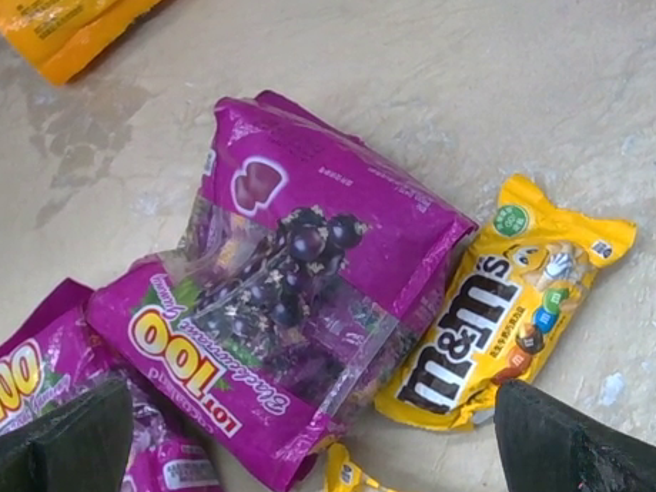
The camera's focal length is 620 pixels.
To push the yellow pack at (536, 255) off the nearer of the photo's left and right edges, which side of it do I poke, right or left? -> left
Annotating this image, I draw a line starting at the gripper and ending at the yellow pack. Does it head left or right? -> right
